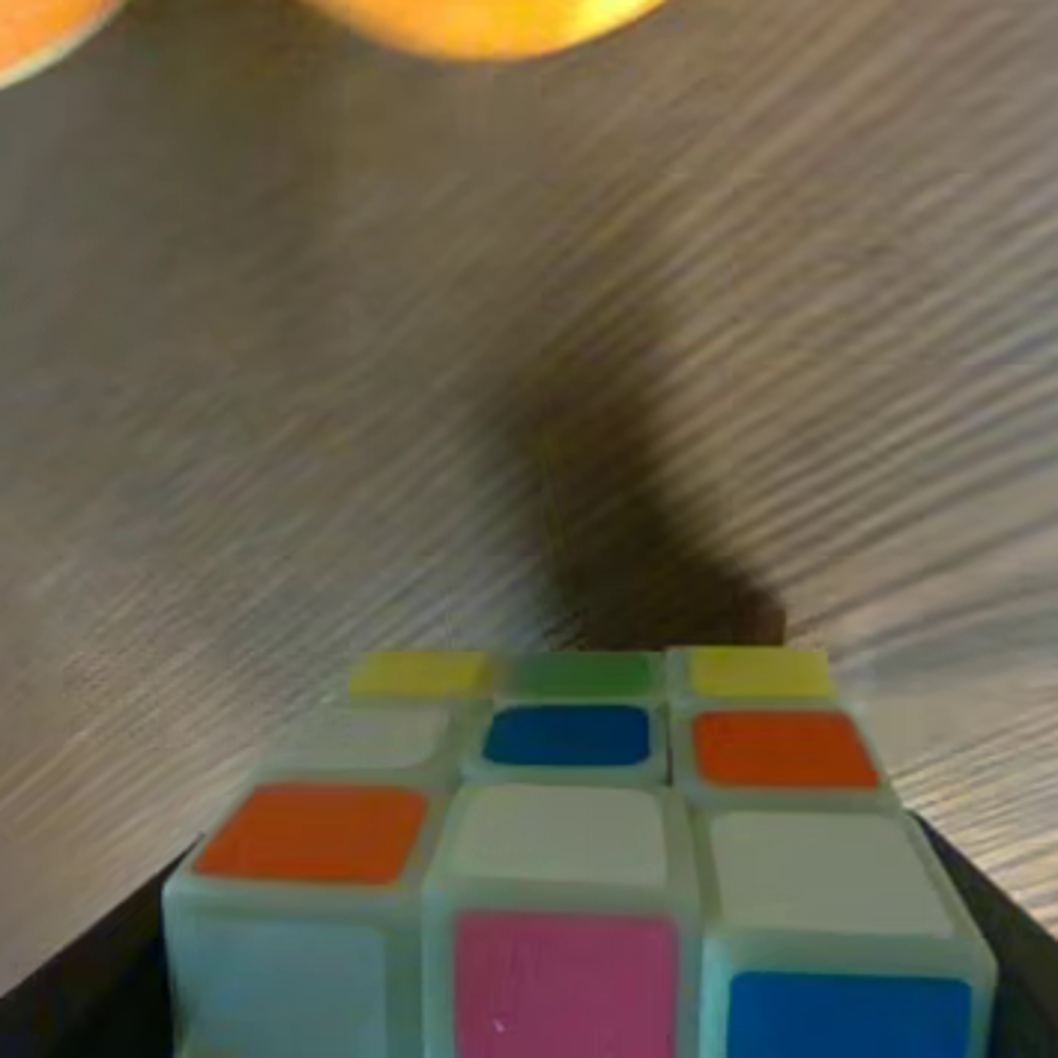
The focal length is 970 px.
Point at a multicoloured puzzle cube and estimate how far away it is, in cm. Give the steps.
Position in the image: (572, 853)
Edges: (192, 853), (930, 853)
Size in pixels = 930 - 192 = 738 px
Real size: about 5.5 cm
Depth = focal length * real size / size in pixels = 970 * 5.5 / 738 = 7.2 cm
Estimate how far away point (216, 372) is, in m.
0.14
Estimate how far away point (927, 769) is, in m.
0.12
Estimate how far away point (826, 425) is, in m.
0.11
